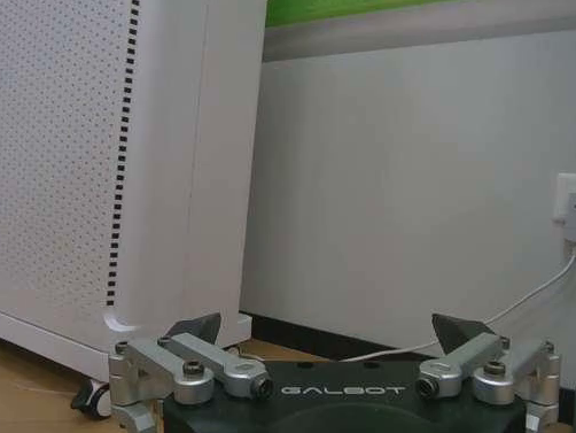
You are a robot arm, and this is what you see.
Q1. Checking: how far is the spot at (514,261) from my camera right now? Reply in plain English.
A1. Roughly 81.4 centimeters.

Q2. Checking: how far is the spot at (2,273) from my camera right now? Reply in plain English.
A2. Roughly 80.5 centimeters.

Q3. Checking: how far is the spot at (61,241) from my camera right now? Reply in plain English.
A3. Roughly 71.2 centimeters.

